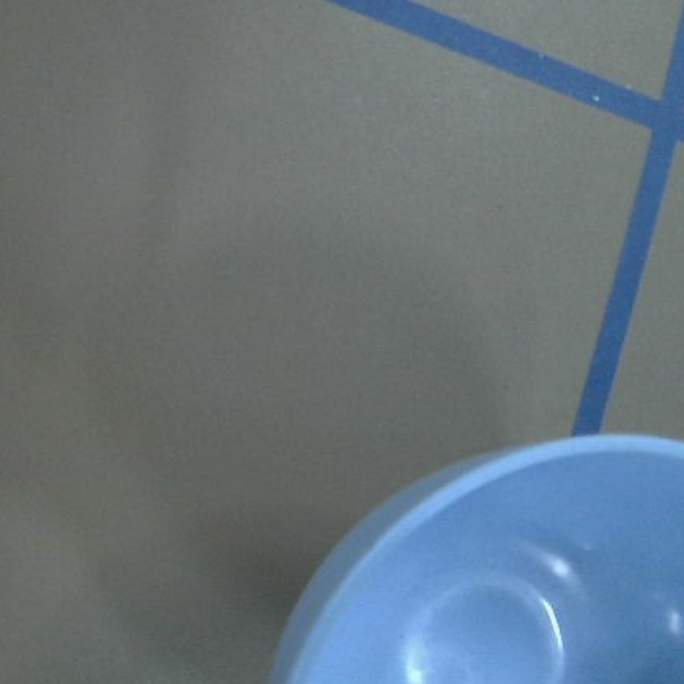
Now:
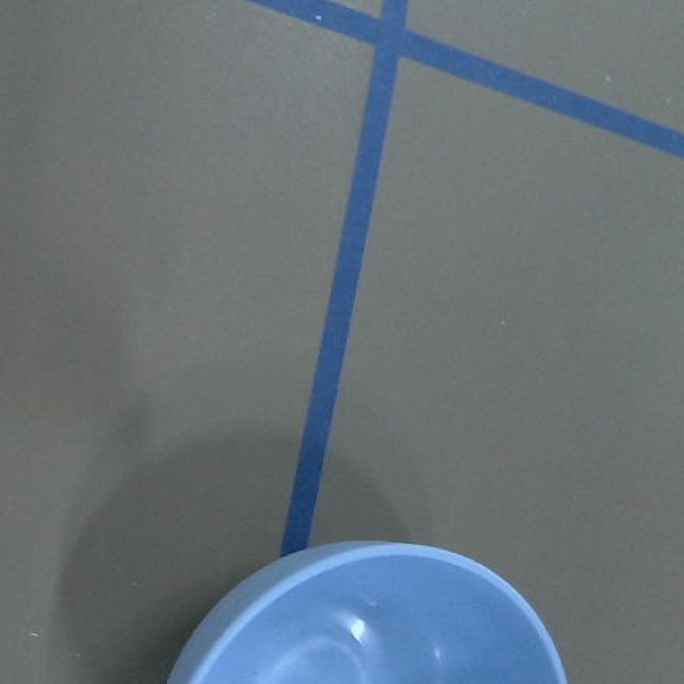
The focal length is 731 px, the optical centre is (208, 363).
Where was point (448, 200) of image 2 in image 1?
out of view
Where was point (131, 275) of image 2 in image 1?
[382, 358]
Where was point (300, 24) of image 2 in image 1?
[576, 104]
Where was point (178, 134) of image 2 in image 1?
[443, 215]
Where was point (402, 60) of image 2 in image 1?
[680, 145]
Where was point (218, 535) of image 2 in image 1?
hidden
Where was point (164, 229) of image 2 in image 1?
[420, 312]
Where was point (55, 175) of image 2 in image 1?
[317, 252]
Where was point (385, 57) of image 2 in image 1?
[662, 140]
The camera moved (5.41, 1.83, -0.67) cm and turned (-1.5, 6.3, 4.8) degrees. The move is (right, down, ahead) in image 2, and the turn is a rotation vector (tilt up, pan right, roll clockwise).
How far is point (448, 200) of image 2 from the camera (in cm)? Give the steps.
Match in image 1: out of view, so can't triangulate
Depth by eye ~ 27.6 cm
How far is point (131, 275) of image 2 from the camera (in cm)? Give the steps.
Match in image 1: (382, 358)
Lens distortion: small
Corrected for the turn = (382, 358) rotated by (1.5, -6.3, -4.8) degrees = (297, 328)
Parallax in x = 297 - 131 = 166 px
Pixels from centre = 297 - 208 = 89 px
Depth = (focal length * move right - pixels from centre * move ahead) / parallax = (731 * 5.41 - 89 * (-0.67)) / 166 = (3954.71 - (-59.63)) / 166 = 4014.34 / 166 = 24.2 cm
